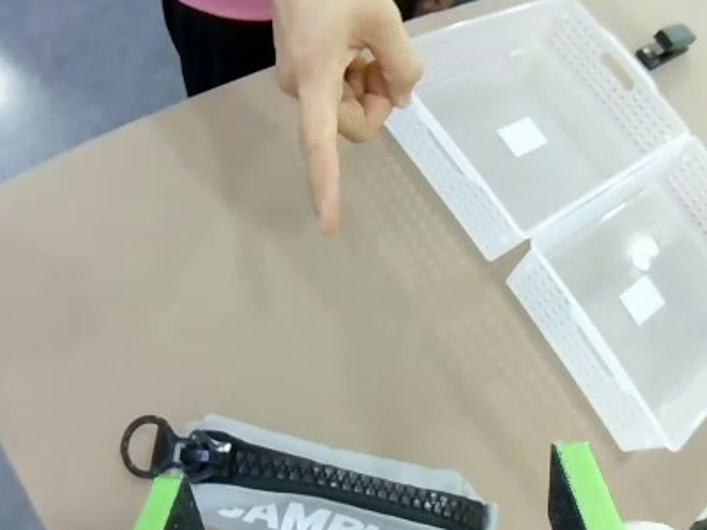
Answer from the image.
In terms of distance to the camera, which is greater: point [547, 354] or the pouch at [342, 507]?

Point [547, 354]

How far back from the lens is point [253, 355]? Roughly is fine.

Approx. 0.49 m

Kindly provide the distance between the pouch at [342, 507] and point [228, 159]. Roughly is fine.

Approx. 0.32 m

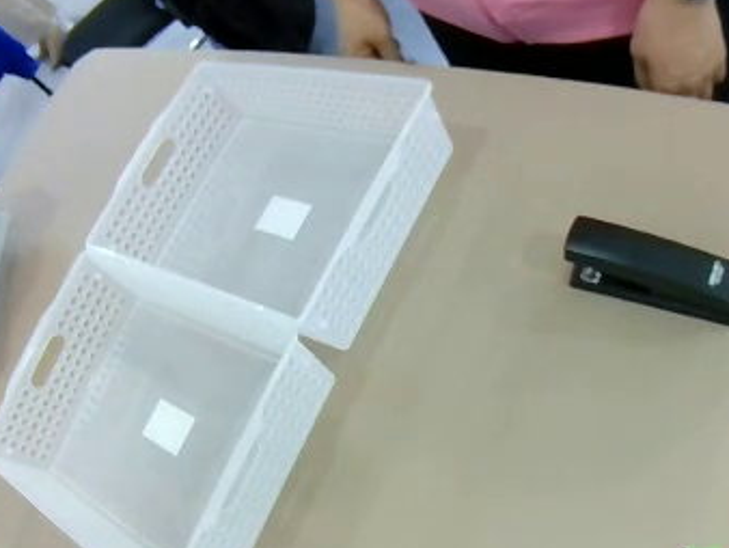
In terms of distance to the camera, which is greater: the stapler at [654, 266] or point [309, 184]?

Point [309, 184]

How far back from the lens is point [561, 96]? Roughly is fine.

Approx. 0.61 m

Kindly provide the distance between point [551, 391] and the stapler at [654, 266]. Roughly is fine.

Approx. 0.11 m

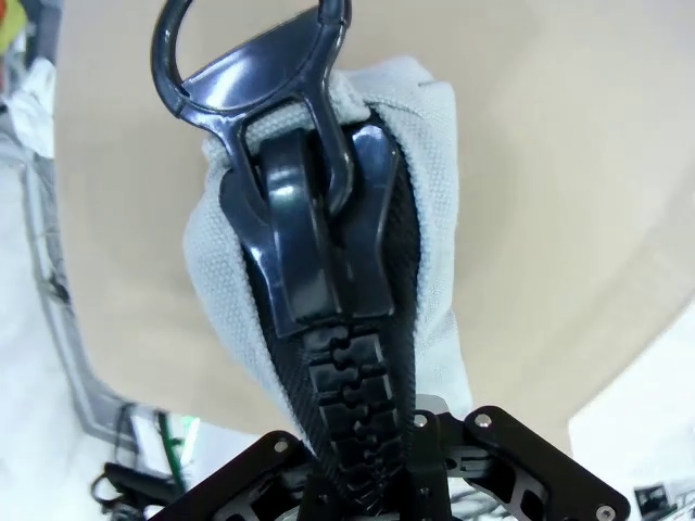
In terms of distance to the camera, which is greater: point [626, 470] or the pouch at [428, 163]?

Point [626, 470]

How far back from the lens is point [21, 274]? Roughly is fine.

Approx. 1.29 m

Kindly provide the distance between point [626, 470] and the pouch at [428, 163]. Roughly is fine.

Approx. 0.42 m

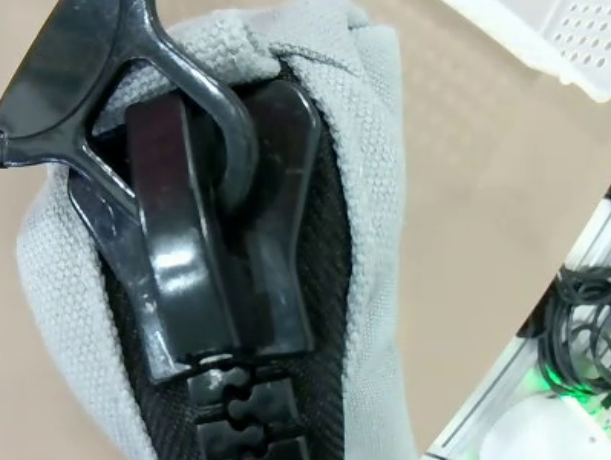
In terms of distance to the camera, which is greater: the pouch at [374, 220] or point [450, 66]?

Point [450, 66]

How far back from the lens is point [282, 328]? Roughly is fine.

Approx. 0.07 m

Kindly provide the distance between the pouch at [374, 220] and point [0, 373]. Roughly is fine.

Approx. 0.35 m

